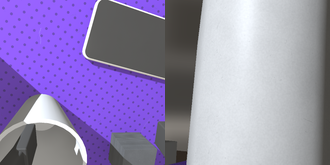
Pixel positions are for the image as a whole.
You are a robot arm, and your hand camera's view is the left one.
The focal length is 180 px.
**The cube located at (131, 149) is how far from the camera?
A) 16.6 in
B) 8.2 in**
B

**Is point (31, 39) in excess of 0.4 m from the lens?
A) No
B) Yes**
A

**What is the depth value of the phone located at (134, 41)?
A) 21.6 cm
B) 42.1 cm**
A

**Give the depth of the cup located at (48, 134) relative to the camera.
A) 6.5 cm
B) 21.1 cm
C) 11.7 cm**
B

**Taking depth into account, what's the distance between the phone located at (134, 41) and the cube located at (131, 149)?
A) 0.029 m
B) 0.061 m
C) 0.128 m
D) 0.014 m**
C

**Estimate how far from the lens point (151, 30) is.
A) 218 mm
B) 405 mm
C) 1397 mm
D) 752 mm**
A

